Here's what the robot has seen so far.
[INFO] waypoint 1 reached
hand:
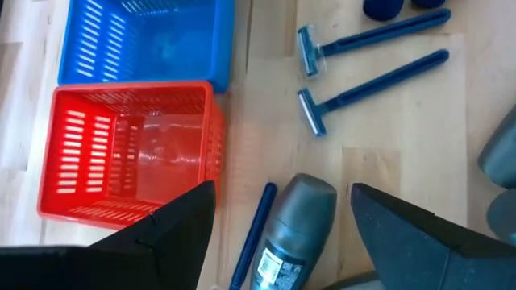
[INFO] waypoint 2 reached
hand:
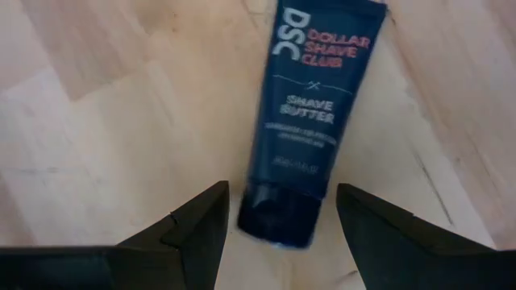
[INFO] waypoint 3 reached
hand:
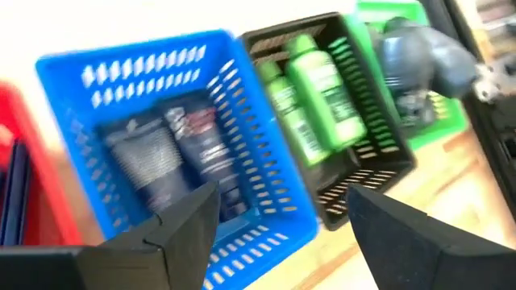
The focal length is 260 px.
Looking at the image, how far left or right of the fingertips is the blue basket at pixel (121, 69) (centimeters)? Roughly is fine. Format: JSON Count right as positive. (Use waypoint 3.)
{"right_cm": -9}
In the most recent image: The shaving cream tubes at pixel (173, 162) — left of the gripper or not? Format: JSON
{"answer": true}
